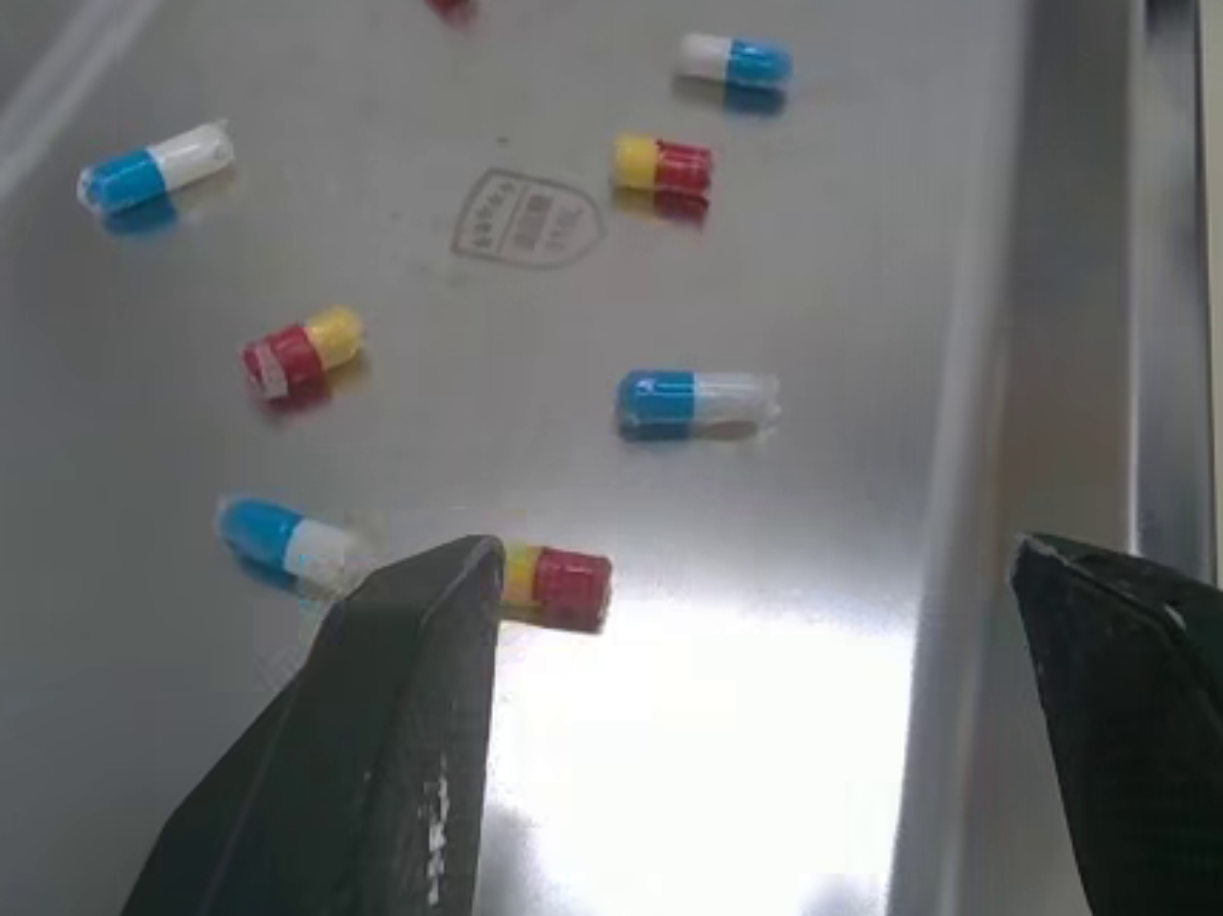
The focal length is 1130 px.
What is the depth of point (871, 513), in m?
0.154
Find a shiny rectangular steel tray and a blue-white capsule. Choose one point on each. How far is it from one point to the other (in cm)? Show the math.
Shiny rectangular steel tray: pixel (772, 812), depth ≈ 13.1 cm
Blue-white capsule: pixel (740, 64), depth ≈ 19.8 cm
Offset in the image plane ≈ 11.1 cm
Depth offset = 19.8 - 13.1 = 6.7 cm
Total distance = √(offset in the image plane² + depth offset²) = √(11.1² + 6.7²) = 13.0 cm
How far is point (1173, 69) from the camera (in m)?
0.175
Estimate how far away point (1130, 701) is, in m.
0.081
